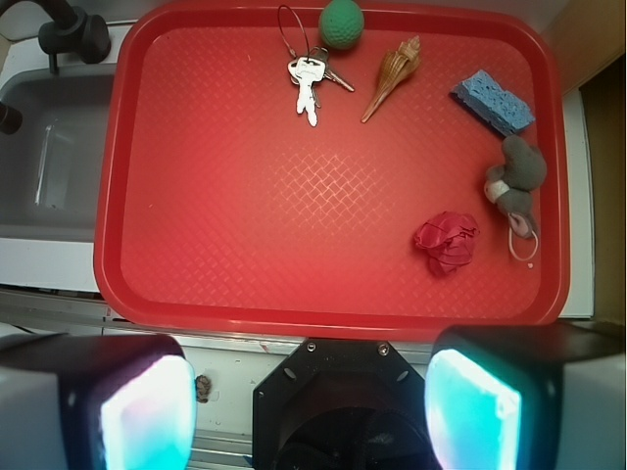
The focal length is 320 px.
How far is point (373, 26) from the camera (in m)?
0.295
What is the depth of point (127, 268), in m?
0.285
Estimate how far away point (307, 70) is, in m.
0.288
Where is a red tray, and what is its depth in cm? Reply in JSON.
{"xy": [137, 196], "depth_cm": 29.1}
